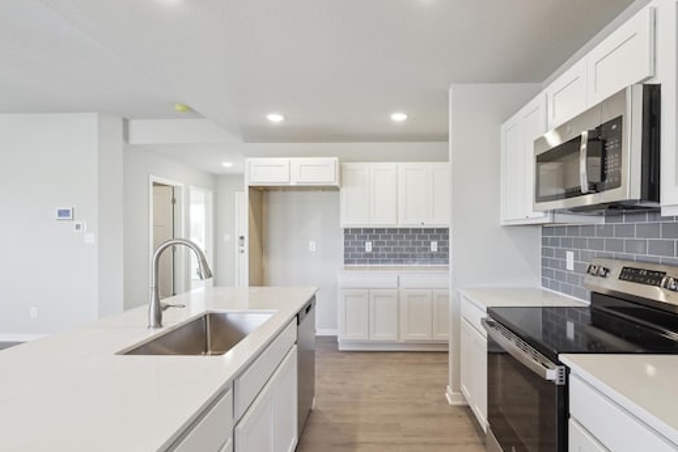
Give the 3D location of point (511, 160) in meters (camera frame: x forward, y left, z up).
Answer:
(2.42, -1.18, 0.45)

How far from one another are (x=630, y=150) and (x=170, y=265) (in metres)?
6.13

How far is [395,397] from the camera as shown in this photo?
2.78m

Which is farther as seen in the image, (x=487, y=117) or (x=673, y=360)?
(x=487, y=117)

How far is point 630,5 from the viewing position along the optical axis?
1.72m

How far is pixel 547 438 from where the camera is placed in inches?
47.0

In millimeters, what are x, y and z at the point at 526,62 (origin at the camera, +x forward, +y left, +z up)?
(2338, -1244, 1075)

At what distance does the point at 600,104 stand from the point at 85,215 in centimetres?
481

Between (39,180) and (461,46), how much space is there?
465 cm

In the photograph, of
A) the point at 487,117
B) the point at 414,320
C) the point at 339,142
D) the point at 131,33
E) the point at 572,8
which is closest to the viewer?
the point at 572,8

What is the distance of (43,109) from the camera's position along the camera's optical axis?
416 centimetres

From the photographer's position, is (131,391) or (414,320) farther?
(414,320)

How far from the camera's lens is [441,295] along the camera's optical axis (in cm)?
376

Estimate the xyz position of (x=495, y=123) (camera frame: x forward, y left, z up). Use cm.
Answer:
(266, -118, 76)

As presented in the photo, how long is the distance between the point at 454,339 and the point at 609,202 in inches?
65.8

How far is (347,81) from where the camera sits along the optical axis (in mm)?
2748

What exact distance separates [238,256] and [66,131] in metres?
2.95

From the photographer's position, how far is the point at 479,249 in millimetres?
2642

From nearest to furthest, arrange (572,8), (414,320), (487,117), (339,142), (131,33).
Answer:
(572,8), (131,33), (487,117), (414,320), (339,142)

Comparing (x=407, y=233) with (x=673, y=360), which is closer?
(x=673, y=360)

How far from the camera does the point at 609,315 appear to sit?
166 centimetres

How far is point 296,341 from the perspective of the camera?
6.64 feet

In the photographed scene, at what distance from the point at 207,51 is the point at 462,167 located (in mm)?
1874
